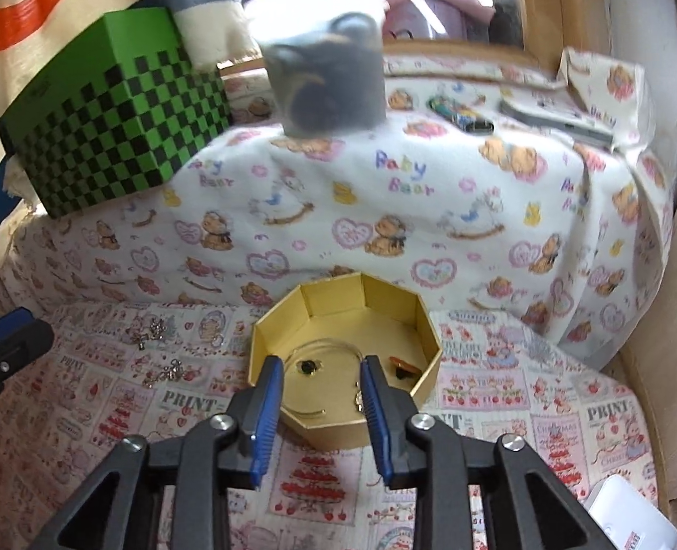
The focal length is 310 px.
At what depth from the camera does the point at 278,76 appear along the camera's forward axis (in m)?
0.17

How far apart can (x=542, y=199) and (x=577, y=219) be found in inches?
1.53

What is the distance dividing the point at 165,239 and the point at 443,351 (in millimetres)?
249

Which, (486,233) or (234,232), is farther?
(234,232)

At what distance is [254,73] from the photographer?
241mm

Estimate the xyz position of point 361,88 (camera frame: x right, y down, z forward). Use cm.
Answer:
(1.6, -11.8, 16.8)

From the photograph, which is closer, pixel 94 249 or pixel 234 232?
pixel 234 232

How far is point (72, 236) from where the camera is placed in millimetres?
242

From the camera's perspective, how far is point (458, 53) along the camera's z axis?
9.04 inches

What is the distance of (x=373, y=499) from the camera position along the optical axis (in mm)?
142

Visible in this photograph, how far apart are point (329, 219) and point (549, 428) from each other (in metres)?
0.23

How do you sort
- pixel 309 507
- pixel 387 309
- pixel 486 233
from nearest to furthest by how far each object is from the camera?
pixel 309 507, pixel 486 233, pixel 387 309

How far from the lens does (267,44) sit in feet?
0.48

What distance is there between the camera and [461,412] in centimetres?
17.6

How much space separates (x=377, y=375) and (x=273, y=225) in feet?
0.49

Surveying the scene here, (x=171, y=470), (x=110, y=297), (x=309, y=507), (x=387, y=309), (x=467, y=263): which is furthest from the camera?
(x=110, y=297)

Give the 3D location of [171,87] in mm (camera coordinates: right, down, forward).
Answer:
(-118, -138, 166)

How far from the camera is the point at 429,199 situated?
183mm

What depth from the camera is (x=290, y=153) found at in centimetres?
17.9

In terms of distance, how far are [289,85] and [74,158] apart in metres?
0.17

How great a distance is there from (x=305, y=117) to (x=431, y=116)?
0.10 meters

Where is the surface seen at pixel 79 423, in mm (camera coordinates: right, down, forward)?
(-238, 136, 180)

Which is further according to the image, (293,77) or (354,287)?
(354,287)
